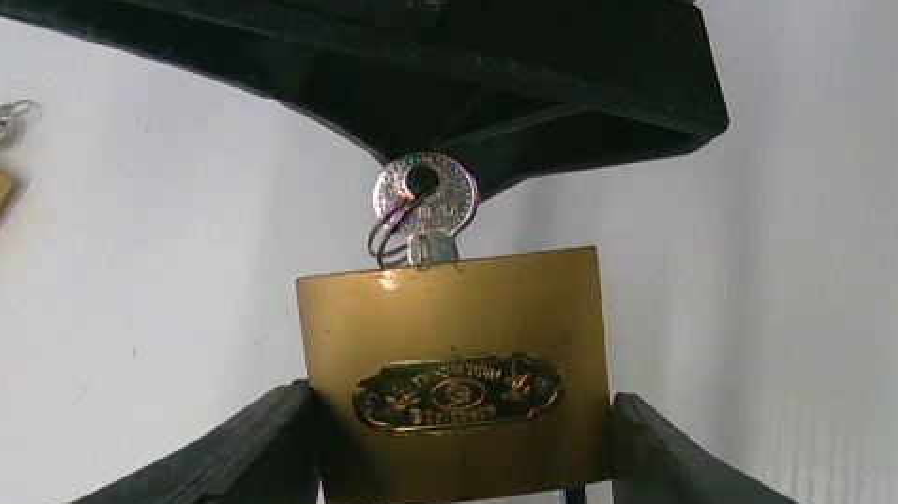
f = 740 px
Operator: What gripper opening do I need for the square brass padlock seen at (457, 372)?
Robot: Looks like 5.3 cm.
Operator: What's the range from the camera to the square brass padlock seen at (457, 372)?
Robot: Close to 13.4 cm.
